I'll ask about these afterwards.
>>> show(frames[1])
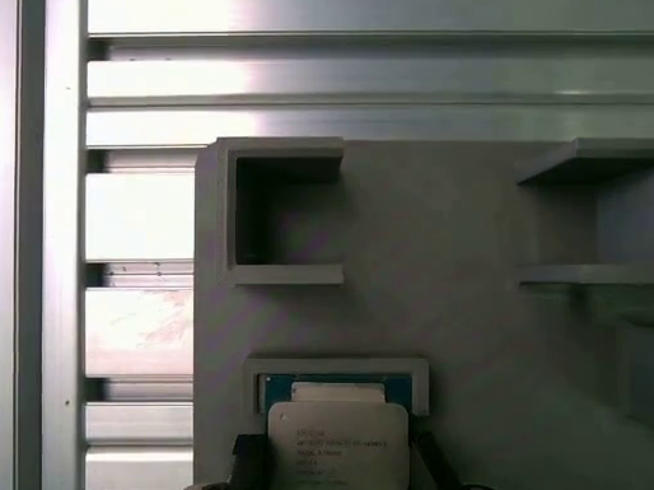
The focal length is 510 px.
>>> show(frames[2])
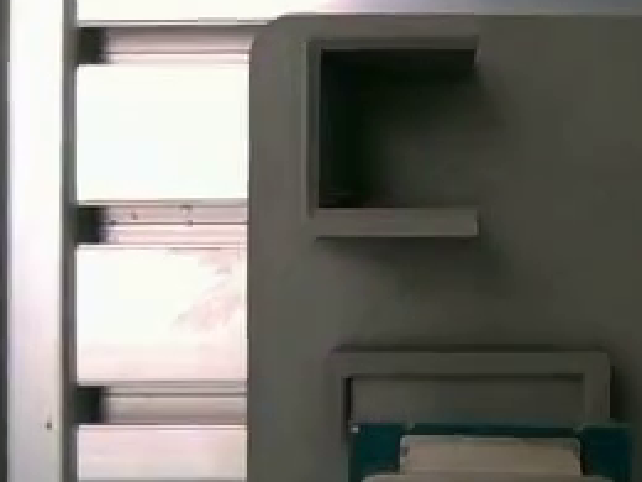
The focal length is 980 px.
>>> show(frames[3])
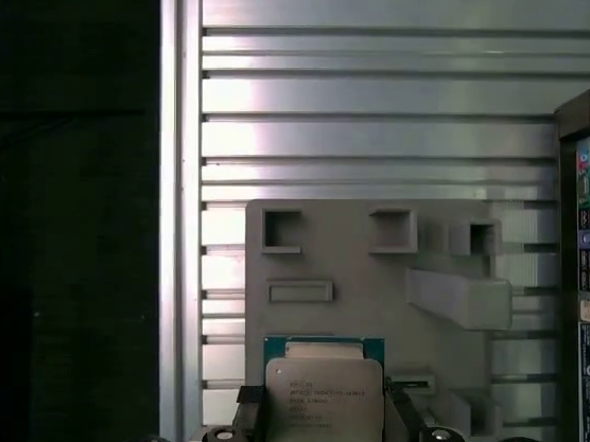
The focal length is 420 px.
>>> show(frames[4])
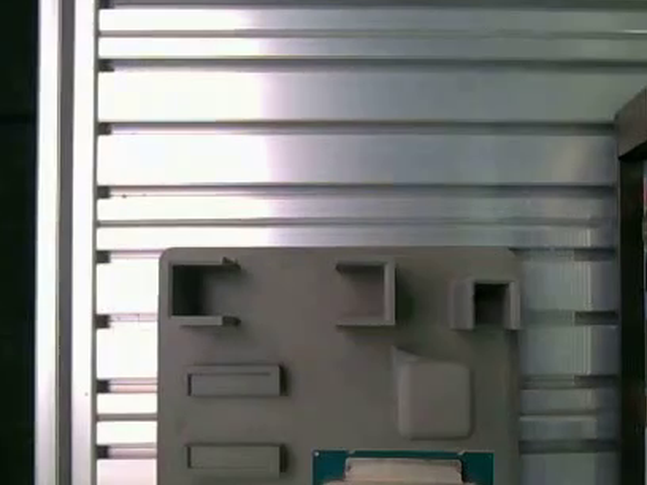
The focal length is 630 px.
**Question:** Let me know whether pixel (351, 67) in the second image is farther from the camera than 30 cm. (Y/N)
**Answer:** N

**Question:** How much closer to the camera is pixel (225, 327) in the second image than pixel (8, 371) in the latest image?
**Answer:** 101.3 cm

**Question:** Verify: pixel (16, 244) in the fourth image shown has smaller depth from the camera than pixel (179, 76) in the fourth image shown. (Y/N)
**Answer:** N

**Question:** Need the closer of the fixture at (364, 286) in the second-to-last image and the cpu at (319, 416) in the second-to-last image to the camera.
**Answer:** the cpu

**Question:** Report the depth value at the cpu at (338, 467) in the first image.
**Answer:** 14.8 cm

